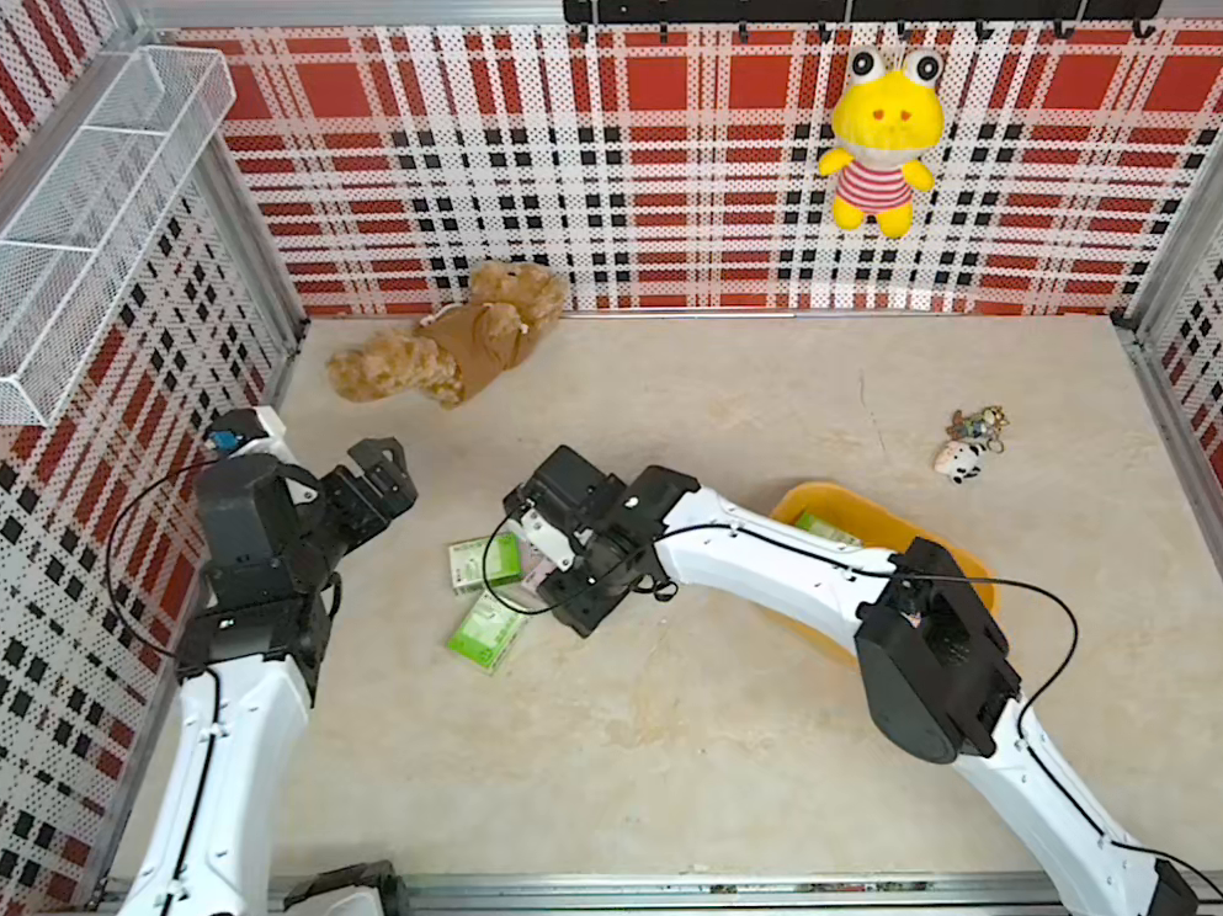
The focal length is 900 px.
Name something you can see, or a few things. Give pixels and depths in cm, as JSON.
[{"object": "brown teddy bear", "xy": [508, 308], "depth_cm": 106.9}]
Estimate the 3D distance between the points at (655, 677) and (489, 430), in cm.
38.4
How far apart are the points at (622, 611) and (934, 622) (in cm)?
42.3
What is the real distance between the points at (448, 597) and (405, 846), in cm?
24.6
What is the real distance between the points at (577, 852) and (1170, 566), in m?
0.708
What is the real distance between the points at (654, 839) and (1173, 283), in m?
0.944
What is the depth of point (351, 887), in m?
0.650
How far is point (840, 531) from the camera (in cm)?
99.3
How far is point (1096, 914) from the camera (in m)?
0.644
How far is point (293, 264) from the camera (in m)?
1.212
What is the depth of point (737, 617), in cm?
95.8
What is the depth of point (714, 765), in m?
0.863
